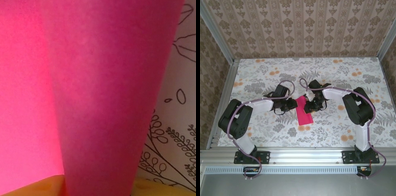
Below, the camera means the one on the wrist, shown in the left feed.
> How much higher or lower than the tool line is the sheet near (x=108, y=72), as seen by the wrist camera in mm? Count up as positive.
54
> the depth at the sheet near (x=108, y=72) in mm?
55
